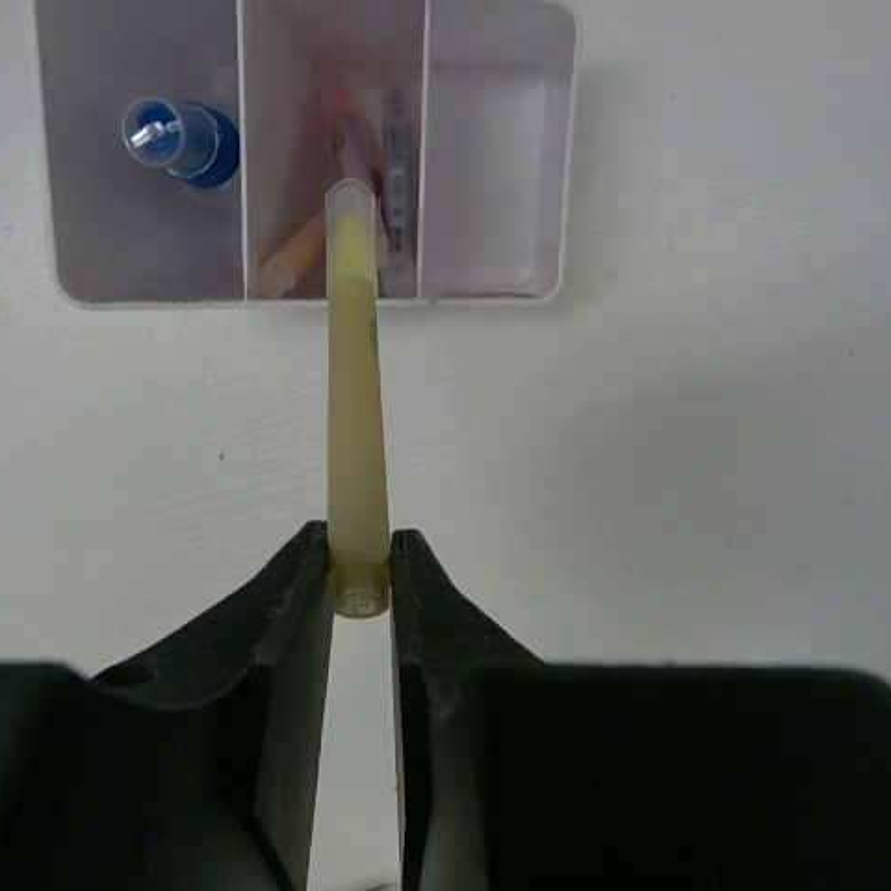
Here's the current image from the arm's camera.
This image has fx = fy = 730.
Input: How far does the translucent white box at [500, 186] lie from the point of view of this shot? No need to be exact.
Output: Approximately 0.30 metres
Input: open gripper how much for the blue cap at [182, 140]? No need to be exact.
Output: Approximately 0.02 metres
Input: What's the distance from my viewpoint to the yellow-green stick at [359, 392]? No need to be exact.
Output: Approximately 0.15 metres
